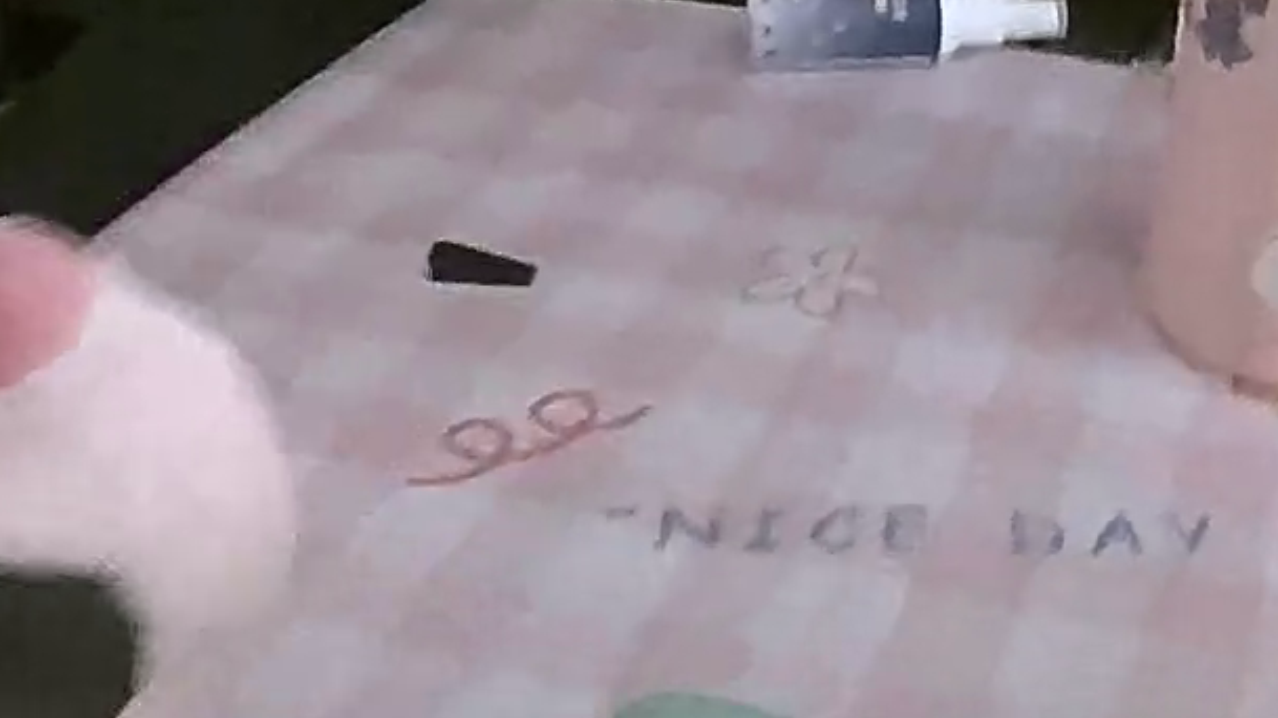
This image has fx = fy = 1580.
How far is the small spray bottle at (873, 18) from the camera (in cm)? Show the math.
Physical span ≈ 12.0 cm
Endpoints: (746, 25), (1066, 8)
Span in the image = √((1066 − 746)² + (25 − 8)²) = 320 px
Depth = focal length × physical span / span in the image = 1580 × 12.0 / 320 = 59.2 cm
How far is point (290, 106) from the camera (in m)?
0.556
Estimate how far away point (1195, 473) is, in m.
0.387
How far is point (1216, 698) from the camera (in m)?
0.329
